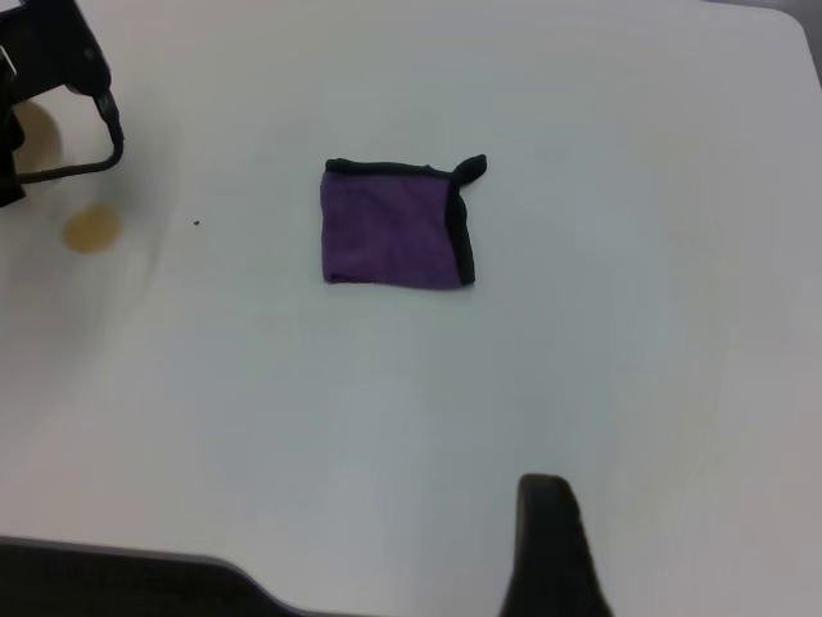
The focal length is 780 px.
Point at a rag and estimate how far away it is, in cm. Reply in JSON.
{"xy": [392, 232], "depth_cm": 58.7}
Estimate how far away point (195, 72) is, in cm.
67.7
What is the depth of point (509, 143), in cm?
65.2
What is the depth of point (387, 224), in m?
0.591
